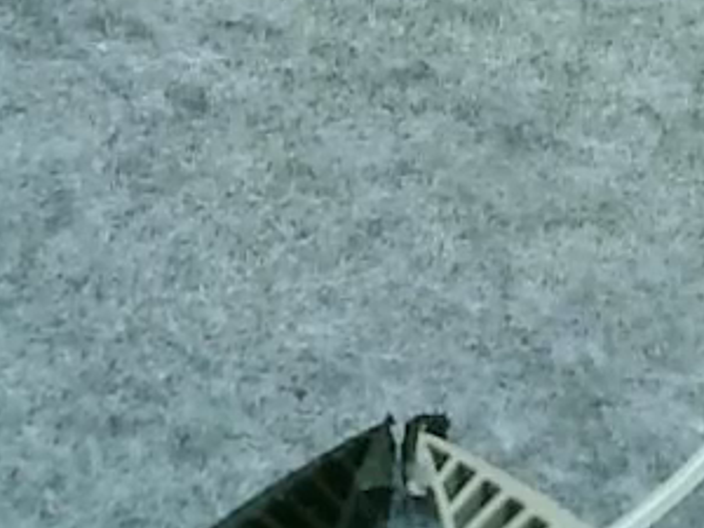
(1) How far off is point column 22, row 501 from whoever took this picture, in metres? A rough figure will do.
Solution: 0.15 m or so.
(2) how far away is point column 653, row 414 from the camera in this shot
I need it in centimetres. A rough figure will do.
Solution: About 14 cm from the camera.
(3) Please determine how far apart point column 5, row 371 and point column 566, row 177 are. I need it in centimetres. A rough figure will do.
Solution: Looks like 9 cm.
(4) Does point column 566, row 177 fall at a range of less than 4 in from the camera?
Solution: No.
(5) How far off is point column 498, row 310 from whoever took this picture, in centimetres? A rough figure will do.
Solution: Somewhere near 15 cm.
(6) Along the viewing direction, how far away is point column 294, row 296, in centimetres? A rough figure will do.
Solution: Point column 294, row 296 sits about 16 cm away.
